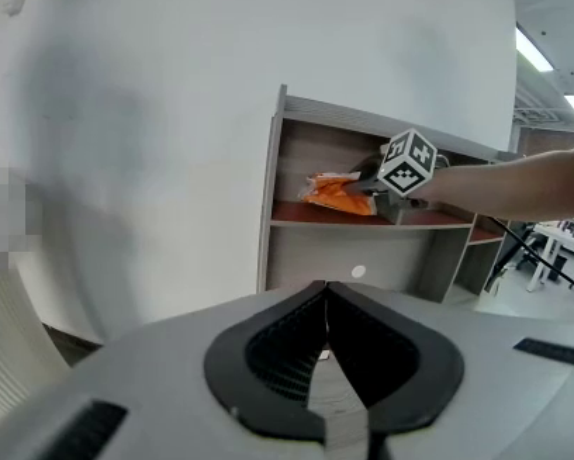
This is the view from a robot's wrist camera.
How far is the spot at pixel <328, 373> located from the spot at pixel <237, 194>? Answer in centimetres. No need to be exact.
Just about 50 centimetres.
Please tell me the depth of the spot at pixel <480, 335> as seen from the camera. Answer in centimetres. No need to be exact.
Roughly 5 centimetres.
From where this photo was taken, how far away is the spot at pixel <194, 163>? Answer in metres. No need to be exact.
Somewhere near 0.49 metres.
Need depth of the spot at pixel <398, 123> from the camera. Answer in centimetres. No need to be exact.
Its depth is about 48 centimetres.
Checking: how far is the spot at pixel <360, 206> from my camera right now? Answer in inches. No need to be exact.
Estimated at 17 inches.
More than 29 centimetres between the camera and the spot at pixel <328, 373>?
Yes.
